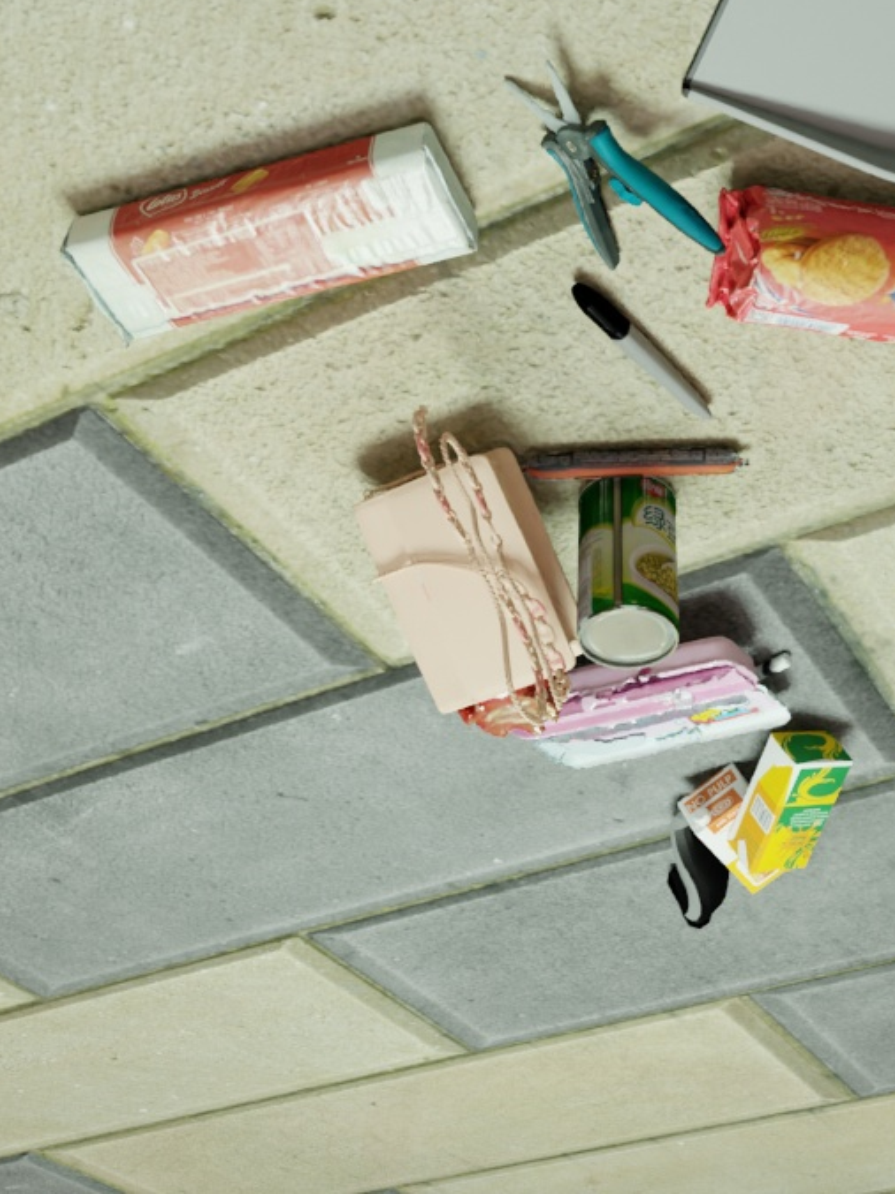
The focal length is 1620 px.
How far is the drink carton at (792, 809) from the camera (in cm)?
133.1
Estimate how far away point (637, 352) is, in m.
0.99
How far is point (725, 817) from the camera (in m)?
1.37
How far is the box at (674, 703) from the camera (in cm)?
124.9
